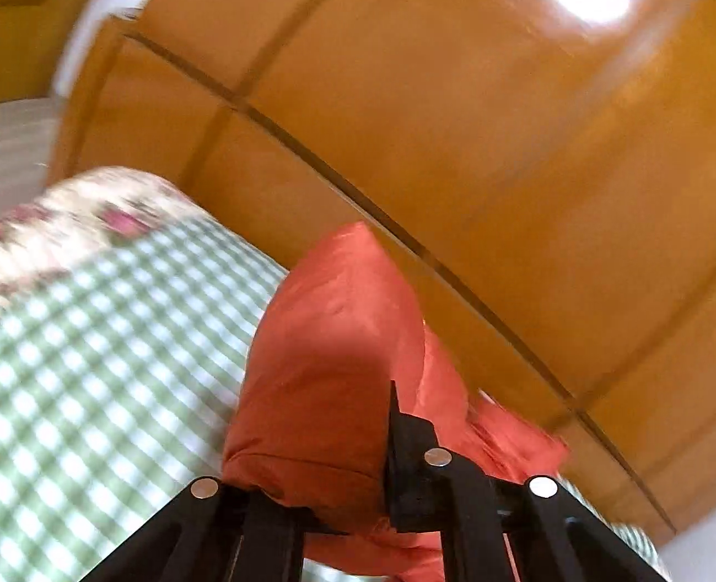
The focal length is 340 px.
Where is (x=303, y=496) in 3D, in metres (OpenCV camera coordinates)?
(-0.013, 0.045, 0.065)

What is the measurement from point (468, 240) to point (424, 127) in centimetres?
17.0

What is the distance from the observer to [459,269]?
0.48m

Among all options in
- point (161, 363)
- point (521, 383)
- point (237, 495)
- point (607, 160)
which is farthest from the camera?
point (521, 383)

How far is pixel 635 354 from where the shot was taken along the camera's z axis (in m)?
0.45

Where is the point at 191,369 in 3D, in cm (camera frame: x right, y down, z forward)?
(-13.1, 6.0, 24.0)

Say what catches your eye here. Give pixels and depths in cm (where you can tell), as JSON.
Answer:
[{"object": "green-checked bedcover", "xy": [69, 371]}, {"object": "wooden panelled wall", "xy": [538, 160], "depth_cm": 39.6}, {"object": "floral pillow", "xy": [42, 227]}]

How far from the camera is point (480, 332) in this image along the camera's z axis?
0.51 meters

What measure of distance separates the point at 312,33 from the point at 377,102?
151 millimetres

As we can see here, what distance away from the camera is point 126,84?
0.46m

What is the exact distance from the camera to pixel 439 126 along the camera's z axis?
16.22 inches

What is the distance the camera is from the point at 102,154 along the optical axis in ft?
1.73

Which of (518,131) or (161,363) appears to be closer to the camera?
(161,363)

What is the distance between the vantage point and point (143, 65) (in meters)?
0.44

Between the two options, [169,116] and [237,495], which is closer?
[237,495]

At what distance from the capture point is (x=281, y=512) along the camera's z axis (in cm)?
6.0

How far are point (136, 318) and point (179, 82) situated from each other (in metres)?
0.46

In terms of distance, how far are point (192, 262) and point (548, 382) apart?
0.56m
